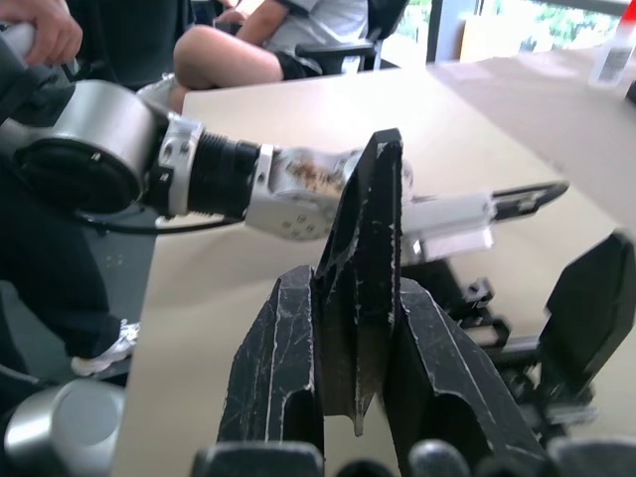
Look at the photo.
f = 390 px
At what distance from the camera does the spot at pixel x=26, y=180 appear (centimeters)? around 22.0 cm
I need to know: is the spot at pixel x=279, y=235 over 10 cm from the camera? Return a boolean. true
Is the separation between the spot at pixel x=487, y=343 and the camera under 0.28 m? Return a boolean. true
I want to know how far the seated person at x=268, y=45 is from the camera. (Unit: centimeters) around 120.1 cm
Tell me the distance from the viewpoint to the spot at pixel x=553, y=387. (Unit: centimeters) around 15.3 cm
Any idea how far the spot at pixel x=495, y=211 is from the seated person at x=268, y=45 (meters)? around 1.216 m
